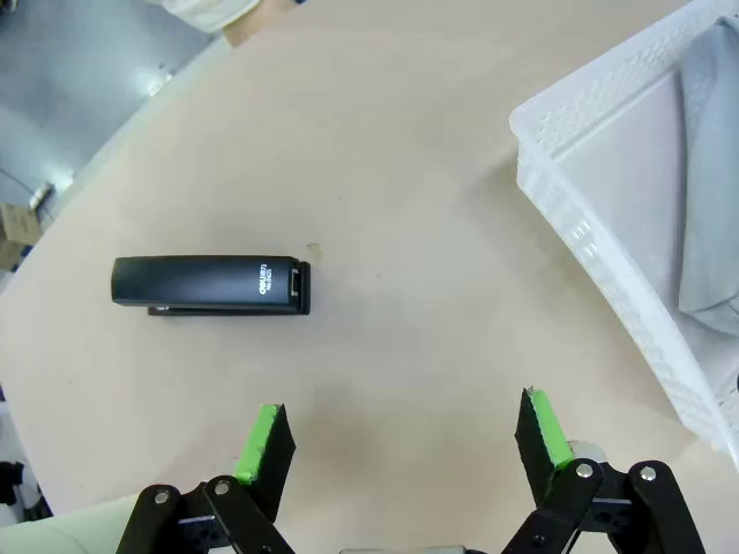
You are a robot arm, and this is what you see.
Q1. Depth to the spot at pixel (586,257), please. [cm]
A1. 22.4

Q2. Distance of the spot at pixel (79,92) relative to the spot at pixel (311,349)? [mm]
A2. 2163

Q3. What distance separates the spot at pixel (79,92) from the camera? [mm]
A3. 1501

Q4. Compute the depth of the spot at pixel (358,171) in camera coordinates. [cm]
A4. 26.2

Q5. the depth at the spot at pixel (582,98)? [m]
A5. 0.187

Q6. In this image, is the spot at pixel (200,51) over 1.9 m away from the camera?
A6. No

